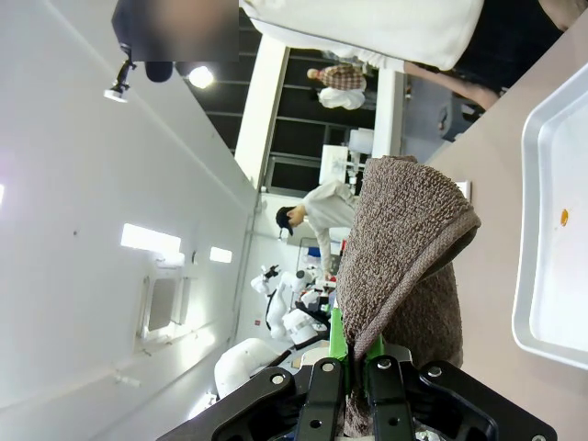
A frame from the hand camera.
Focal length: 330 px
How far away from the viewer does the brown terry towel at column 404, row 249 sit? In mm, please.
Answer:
roughly 115 mm
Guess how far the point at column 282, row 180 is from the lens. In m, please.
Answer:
roughly 6.519 m
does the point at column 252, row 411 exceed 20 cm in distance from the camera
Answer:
no
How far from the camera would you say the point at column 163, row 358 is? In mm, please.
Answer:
roughly 3158 mm
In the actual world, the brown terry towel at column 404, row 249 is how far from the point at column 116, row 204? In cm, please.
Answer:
roughly 249.0 cm
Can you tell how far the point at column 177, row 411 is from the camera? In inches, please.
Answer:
roughly 137.7 in
